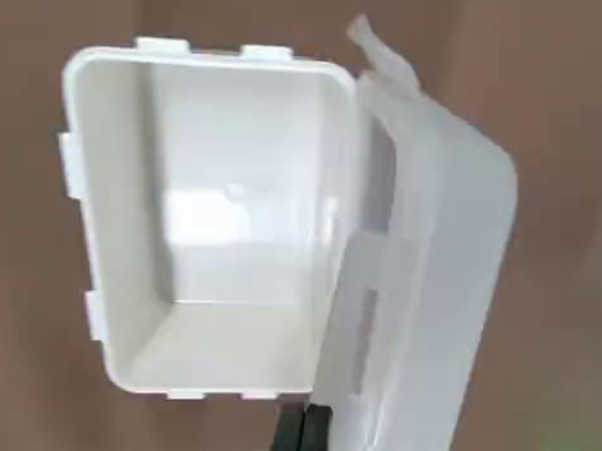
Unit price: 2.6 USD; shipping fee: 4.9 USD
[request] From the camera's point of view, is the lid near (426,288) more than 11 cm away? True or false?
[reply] True.
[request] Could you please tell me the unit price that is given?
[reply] 2.6 USD
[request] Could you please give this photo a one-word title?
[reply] Container
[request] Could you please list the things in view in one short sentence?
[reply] There is a white plastic container, a translucent lid, a brown surface and the dark tip of a gripper.
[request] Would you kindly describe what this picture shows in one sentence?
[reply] An empty white plastic container sits on a brown surface, with a translucent lid tilted beside it and a dark gripper tip at the bottom edge.
